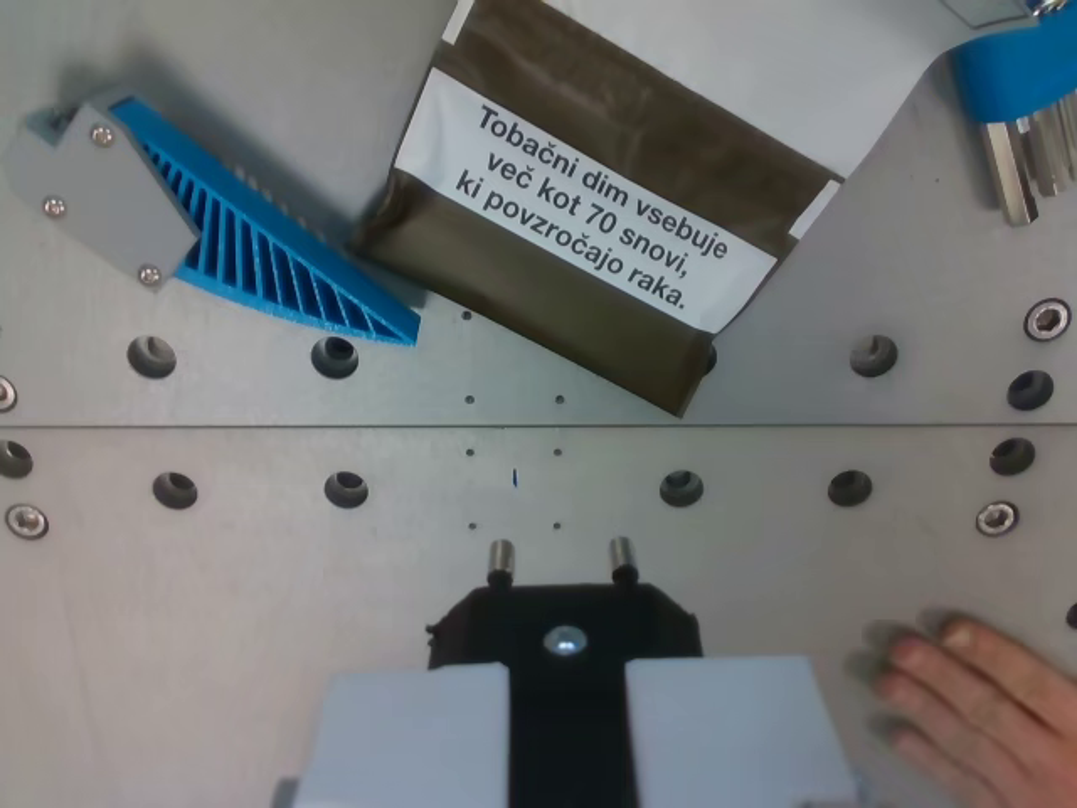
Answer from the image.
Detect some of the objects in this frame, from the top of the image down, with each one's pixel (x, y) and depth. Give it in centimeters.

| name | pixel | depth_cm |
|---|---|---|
| brown tobacco pouch | [549, 182] | 35.7 |
| blue ribbed plastic finger | [248, 253] | 35.1 |

